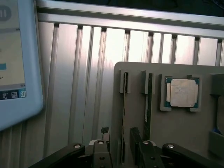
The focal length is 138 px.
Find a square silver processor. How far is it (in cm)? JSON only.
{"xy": [182, 92], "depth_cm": 21.1}
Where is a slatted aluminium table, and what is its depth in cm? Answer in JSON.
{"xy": [84, 70], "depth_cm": 22.9}
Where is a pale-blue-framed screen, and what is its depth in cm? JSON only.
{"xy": [14, 70], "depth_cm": 19.5}
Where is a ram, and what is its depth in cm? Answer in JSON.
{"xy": [124, 109], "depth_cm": 21.7}
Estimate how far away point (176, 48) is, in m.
0.231
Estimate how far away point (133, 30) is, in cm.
23.4
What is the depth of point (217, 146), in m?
0.209
